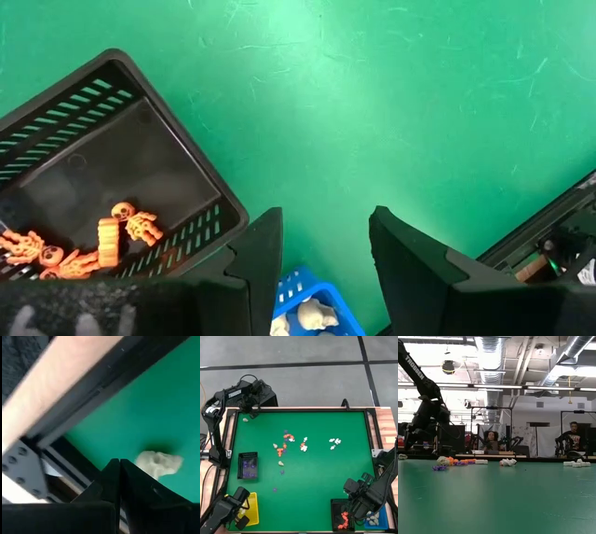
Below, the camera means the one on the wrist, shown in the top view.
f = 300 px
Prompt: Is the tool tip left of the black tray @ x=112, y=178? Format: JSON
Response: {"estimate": false}

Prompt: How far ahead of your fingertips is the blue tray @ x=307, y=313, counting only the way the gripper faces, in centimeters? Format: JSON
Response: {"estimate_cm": 8.0}

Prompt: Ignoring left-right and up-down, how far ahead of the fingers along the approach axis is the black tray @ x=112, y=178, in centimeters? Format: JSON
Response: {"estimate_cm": 8.9}

